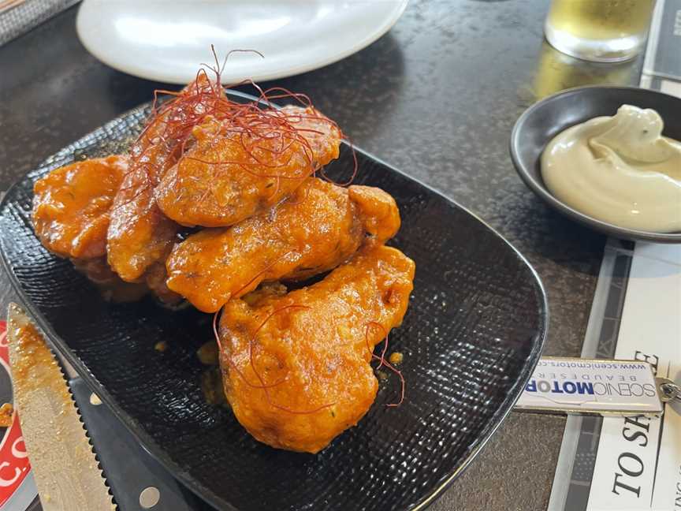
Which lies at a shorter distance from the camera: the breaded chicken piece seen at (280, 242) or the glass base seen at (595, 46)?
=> the breaded chicken piece
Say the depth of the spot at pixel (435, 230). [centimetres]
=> roughly 34.5 cm
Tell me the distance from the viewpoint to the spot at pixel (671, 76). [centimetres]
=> roughly 47.5 cm
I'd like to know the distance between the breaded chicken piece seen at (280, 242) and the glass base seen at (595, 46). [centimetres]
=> roughly 26.8 cm
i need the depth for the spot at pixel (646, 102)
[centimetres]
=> roughly 39.7 cm
